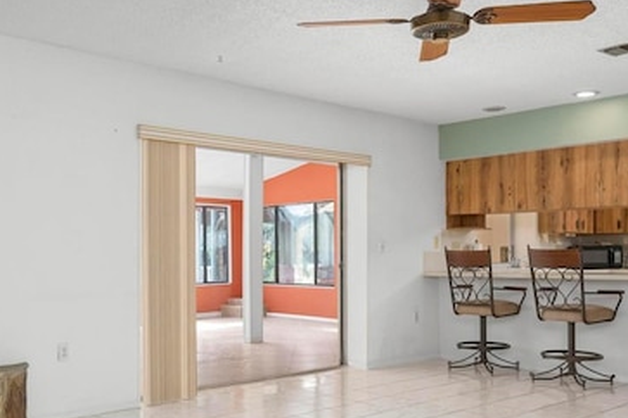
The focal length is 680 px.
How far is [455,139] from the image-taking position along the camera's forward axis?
7250mm

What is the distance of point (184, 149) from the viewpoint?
508 centimetres

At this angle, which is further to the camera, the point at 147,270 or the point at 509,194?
the point at 509,194

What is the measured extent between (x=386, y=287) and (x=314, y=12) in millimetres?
3421

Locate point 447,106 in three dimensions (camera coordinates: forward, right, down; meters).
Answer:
(6.41, 1.21, -0.93)

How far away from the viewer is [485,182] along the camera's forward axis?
714cm

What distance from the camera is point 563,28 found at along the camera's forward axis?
428 centimetres

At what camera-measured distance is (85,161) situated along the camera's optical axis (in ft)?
14.8

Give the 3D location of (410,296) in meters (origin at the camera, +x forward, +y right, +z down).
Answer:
(6.93, 0.97, 0.89)

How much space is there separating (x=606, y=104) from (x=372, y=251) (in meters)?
2.40

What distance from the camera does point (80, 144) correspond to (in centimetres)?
449

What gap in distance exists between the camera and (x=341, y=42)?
4.44 meters

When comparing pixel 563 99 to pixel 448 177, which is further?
pixel 448 177

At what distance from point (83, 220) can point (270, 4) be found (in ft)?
6.24

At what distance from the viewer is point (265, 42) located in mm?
4410

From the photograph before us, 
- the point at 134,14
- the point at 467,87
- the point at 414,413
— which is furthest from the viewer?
the point at 467,87

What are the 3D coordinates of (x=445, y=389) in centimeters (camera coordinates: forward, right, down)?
(545, 105, 145)

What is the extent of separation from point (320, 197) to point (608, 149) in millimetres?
5641

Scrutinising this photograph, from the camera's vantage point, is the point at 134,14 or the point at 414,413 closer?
the point at 134,14

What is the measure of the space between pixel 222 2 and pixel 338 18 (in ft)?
2.24

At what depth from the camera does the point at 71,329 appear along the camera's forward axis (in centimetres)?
438

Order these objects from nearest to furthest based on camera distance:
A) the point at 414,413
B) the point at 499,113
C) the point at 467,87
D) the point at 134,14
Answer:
1. the point at 134,14
2. the point at 414,413
3. the point at 467,87
4. the point at 499,113

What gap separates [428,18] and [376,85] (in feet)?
7.39
